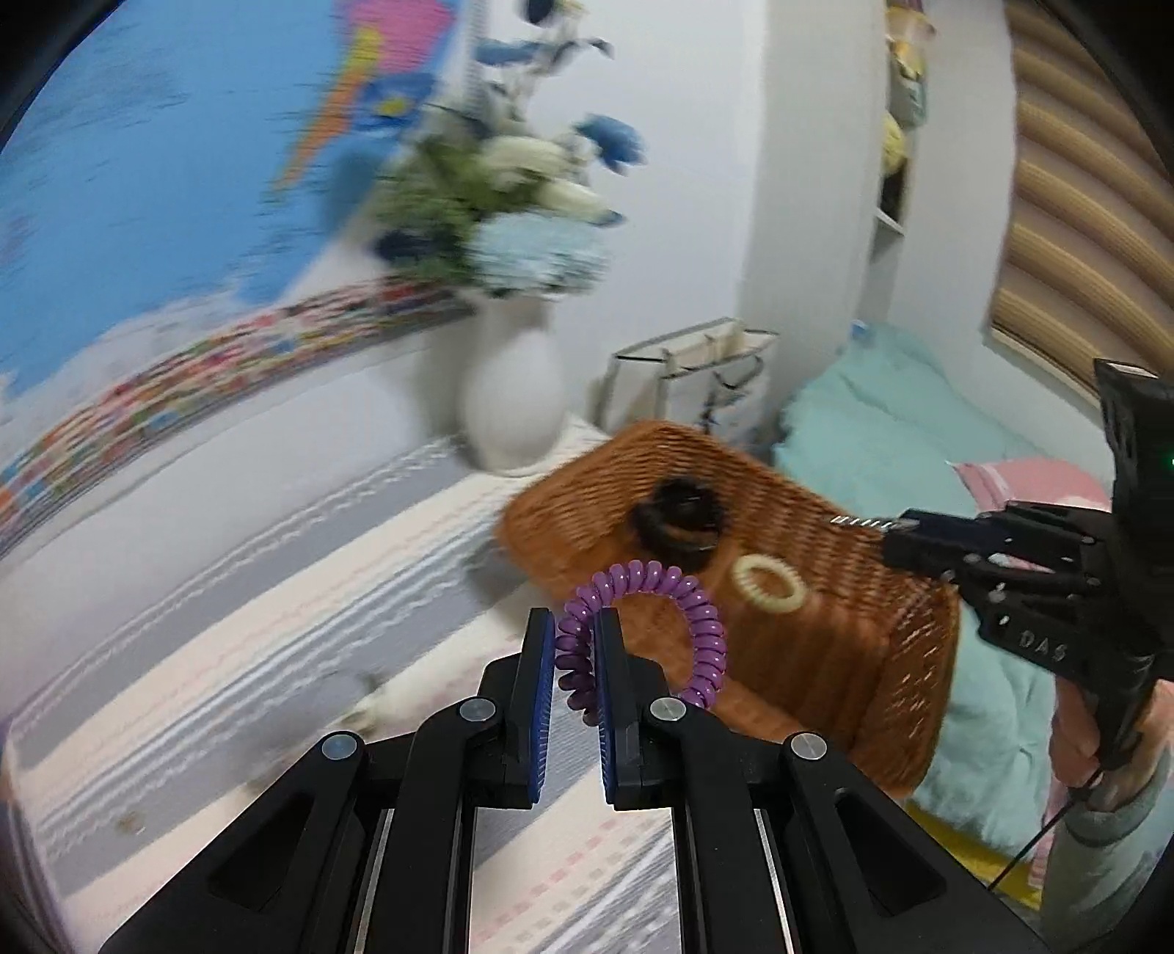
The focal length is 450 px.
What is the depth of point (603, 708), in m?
0.084
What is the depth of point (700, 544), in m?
0.292
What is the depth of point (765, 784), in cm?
6.2
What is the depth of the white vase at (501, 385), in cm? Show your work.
Physical size ≈ 8.4 cm
Edge pixels: (464, 385), (564, 386)
Apparent size = √((564 - 464)² + (386 - 385)²) = 100 px
Distance = focal length × physical size / apparent size = 450 × 8.4 / 100 = 37.8 cm
